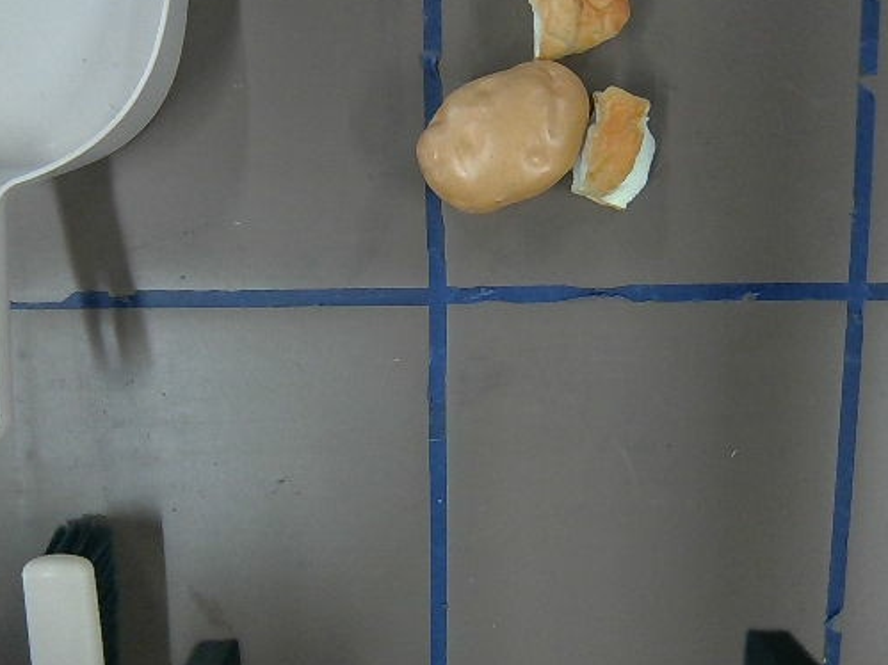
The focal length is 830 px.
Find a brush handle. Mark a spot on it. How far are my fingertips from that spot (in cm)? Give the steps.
Where the fingertips would meet: pixel (486, 655), depth ≈ 16.0 cm
Brush handle: pixel (63, 624), depth ≈ 45.0 cm
Forward = object depth - fingertip depth = 45.0 - 16.0 = 29.0 cm
Right of the fingertips ≈ -20.9 cm
Down from the fingertips ≈ 8.8 cm
Distance = √(forward² + right² + down²) = √(29.0² + (-20.9)² + 8.8²) = 36.8 cm
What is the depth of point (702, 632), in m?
0.499
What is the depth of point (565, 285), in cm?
47.3
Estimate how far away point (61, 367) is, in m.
0.487
